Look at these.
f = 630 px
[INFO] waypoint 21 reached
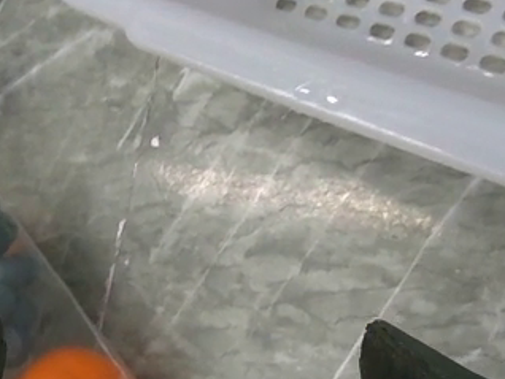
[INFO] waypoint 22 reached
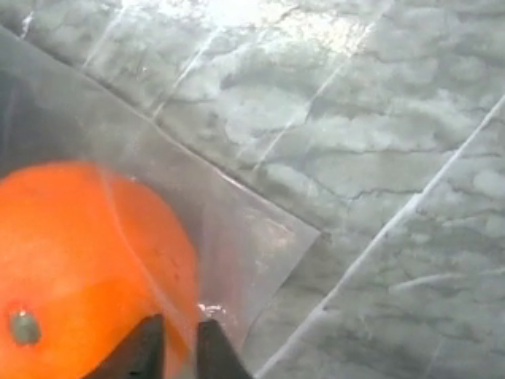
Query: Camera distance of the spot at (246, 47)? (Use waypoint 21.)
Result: It's roughly 18.3 centimeters from the lens.
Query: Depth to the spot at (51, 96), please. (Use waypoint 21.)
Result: The spot at (51, 96) sits about 35.2 centimeters away.
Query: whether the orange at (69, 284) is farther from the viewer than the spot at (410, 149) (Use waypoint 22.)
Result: no
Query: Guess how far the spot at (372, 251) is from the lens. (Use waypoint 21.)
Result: Somewhere near 26.4 centimeters.
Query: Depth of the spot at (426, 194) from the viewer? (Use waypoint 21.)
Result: Maybe 26.0 centimeters.
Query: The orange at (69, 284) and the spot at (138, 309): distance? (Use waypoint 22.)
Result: My estimate is 1.7 centimeters.
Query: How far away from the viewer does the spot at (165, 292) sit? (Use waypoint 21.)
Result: About 30.0 centimeters from the camera.
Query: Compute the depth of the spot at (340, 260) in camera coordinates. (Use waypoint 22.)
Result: 18.5 centimeters or so.
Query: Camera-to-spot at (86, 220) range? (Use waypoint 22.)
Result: 15.0 centimeters from the camera.
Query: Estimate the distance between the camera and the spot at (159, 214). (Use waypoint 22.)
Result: I'd say 16.9 centimeters.
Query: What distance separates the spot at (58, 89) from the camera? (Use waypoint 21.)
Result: 35.1 centimeters, roughly.
